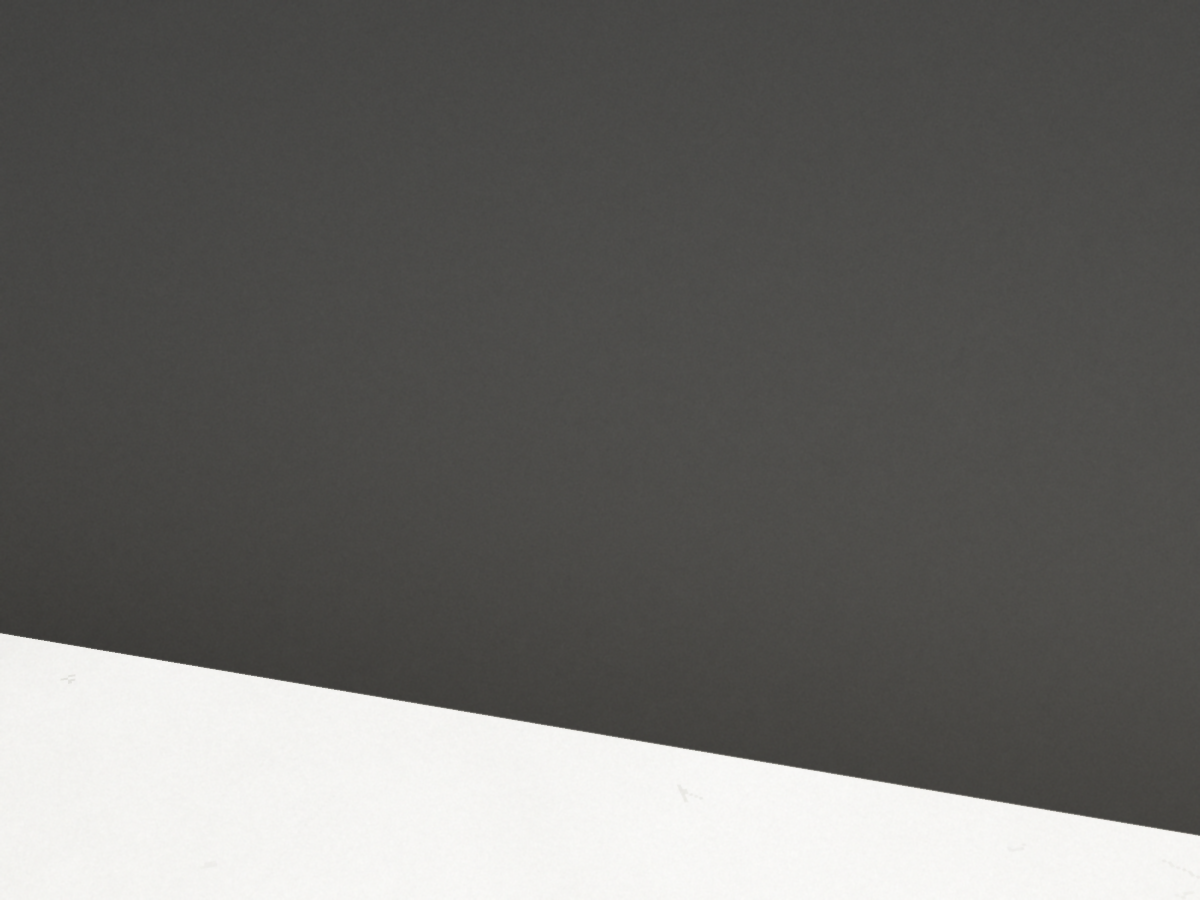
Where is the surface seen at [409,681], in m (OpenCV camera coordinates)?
(-0.024, 0.029, 0.222)

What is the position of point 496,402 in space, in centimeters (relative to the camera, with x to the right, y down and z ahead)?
(-1.2, -0.5, 19.7)

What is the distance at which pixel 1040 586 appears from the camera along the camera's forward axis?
0.625 feet

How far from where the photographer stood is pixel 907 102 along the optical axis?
0.17 m

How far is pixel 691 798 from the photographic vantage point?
0.683 ft

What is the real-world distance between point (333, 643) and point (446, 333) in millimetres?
50

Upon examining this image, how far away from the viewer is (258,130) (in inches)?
7.40

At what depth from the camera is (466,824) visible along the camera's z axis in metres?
0.20

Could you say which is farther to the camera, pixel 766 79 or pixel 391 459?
pixel 391 459

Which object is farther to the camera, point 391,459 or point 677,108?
point 391,459

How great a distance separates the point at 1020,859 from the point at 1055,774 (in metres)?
0.01

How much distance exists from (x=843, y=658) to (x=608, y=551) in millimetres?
30

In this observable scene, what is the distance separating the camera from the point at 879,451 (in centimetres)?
18.7

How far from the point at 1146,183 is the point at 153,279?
10.9 cm

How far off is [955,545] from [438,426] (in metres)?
0.06

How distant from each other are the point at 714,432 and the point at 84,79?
0.08 m

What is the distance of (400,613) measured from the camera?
217 millimetres

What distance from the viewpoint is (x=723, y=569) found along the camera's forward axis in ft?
0.66

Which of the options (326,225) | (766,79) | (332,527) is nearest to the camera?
(766,79)

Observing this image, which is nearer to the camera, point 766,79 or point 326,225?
point 766,79

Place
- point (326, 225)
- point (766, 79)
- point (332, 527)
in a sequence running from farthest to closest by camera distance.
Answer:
point (332, 527), point (326, 225), point (766, 79)

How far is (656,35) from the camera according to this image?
6.72 inches

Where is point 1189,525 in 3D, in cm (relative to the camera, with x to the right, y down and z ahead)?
(6.1, 0.8, 18.2)
